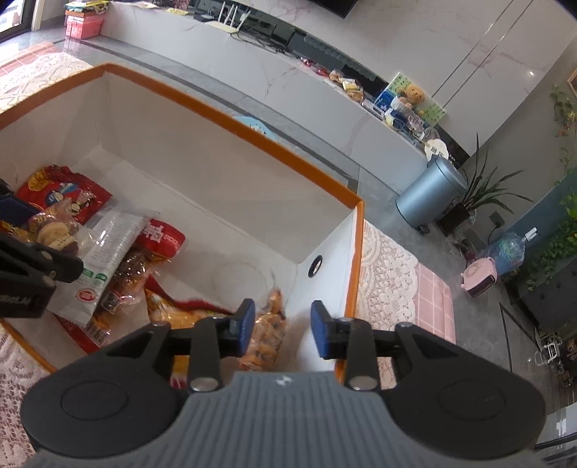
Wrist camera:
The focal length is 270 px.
- What's the camera's distance to the surface at (409, 76)?
(1) 4.2 ft
(2) 2.1 ft
- 1
- Tell me if the surface at (246, 284) is farther away than the surface at (291, 67).
(1) No
(2) Yes
- 1
- Is the surface at (114, 246) in excess of 0.8 ft from the lens?
(1) Yes
(2) No
- 2
- The surface at (427, 187) and the surface at (471, 214): which one is nearer to the camera?
(1) the surface at (427, 187)
(2) the surface at (471, 214)
- 1
- Give me the direct distance from the surface at (246, 284) to the surface at (114, 246). Report lengths in feet.
- 0.4 ft
